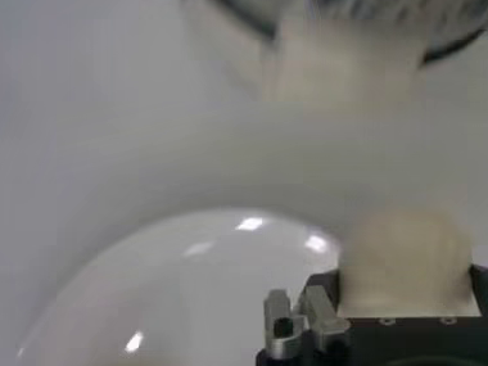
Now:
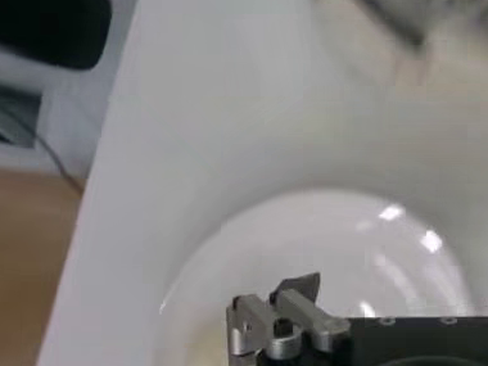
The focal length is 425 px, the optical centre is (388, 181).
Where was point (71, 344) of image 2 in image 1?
out of view
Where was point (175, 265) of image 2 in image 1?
[41, 304]
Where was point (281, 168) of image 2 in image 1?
[169, 183]
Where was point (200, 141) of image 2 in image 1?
[68, 159]
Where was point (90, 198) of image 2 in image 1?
out of view
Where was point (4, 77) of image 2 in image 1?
out of view
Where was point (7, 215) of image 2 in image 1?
out of view
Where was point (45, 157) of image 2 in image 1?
out of view
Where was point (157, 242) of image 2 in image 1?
[15, 279]
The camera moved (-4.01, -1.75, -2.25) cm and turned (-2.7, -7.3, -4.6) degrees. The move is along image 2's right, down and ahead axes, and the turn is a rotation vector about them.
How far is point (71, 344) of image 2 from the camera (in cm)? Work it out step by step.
Match in image 1: out of view, so can't triangulate
Depth by eye ≈ 38.1 cm
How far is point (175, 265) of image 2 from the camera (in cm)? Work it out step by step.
Match in image 1: (41, 304)
Lens distortion: too large to triangulate
Depth by eye ≈ 40.2 cm
